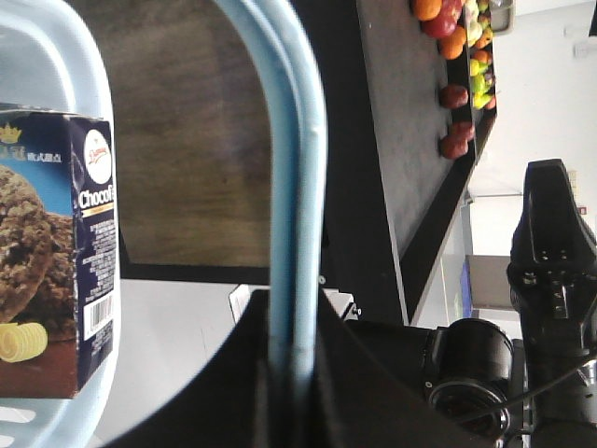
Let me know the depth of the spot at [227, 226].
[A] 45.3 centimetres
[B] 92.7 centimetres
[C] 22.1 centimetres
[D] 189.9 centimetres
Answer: [B]
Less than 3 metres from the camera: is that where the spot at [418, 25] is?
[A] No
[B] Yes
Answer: [B]
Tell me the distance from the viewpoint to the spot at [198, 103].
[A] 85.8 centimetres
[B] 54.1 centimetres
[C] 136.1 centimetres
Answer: [A]
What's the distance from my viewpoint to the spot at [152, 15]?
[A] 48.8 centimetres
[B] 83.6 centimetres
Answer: [B]
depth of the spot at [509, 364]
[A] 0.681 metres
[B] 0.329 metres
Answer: [B]
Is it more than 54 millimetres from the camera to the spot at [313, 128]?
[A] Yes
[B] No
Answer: [A]
